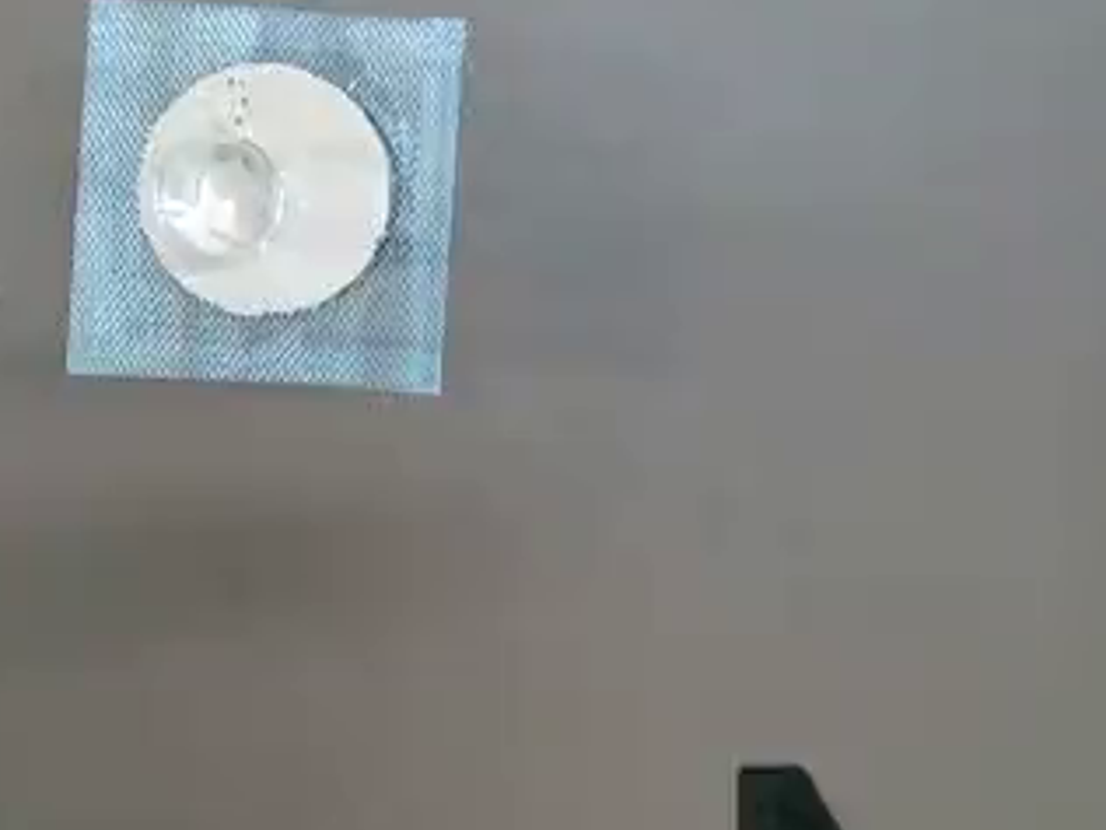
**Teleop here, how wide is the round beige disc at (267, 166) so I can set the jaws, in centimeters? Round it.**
8

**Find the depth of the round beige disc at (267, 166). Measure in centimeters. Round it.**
45

